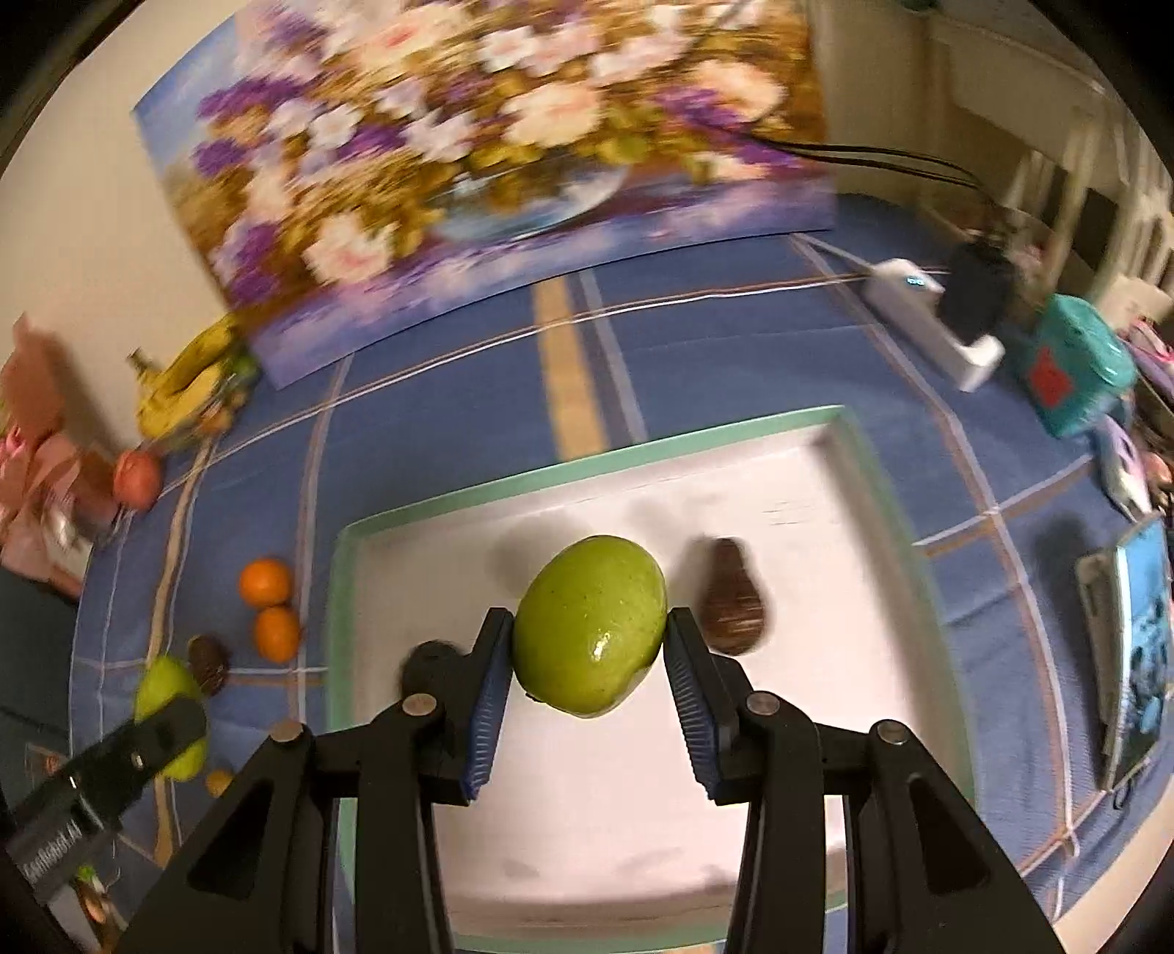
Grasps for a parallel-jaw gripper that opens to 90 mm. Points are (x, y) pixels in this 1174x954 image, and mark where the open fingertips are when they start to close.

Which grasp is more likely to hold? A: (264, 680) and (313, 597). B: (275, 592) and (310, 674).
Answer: A

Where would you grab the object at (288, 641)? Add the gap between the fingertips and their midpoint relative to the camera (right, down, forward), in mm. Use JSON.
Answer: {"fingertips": [[251, 638], [322, 632]], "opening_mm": 76, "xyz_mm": [-197, 86, 237]}

